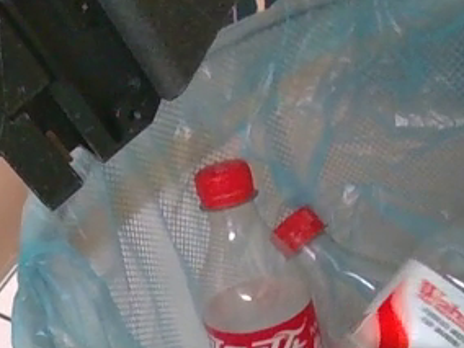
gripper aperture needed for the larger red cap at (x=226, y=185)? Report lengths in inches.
The larger red cap at (x=226, y=185): about 1.1in.

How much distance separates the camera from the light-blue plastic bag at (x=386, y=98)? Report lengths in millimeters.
331mm or so.

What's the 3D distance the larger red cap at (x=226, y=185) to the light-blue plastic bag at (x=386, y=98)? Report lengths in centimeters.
approx 9.4cm

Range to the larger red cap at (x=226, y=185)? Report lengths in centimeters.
Somewhere near 33.1cm.

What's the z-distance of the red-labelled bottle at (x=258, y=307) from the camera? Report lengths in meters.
The camera is 0.353m from the red-labelled bottle at (x=258, y=307).

